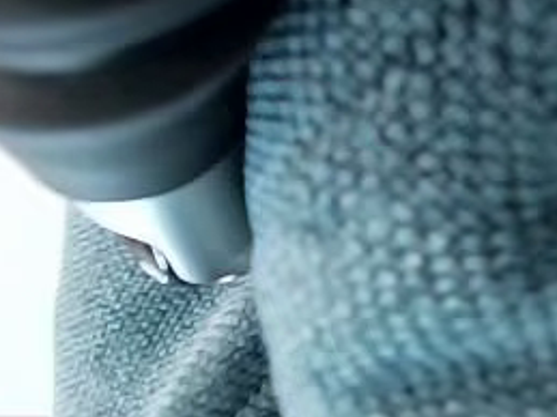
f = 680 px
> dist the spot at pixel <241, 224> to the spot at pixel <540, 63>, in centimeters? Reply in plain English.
The segment joining the spot at pixel <241, 224> and the spot at pixel <540, 63> has a length of 4.3cm.
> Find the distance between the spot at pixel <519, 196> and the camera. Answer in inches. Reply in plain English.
The distance between the lens and the spot at pixel <519, 196> is 2.5in.
